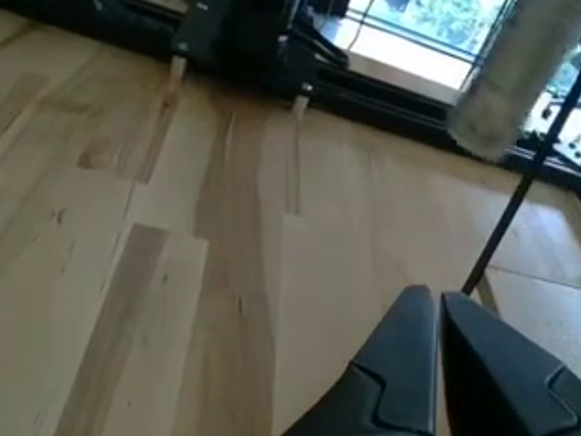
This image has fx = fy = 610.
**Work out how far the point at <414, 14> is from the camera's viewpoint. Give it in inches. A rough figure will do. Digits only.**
135

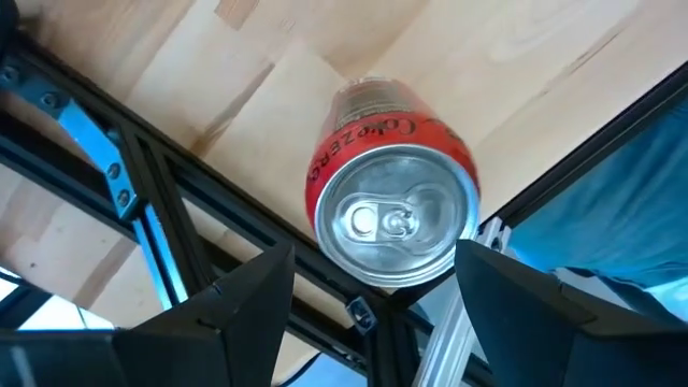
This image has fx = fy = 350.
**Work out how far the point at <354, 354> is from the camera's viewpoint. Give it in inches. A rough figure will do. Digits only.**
12

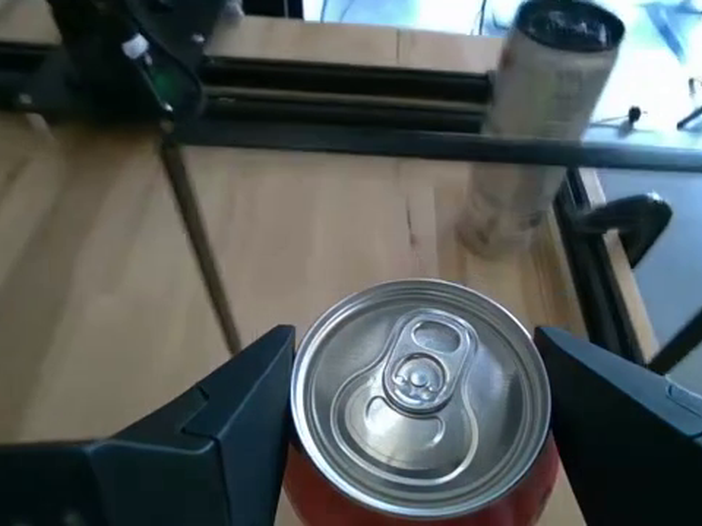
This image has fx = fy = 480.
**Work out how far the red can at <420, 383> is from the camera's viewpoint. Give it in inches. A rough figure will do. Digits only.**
4

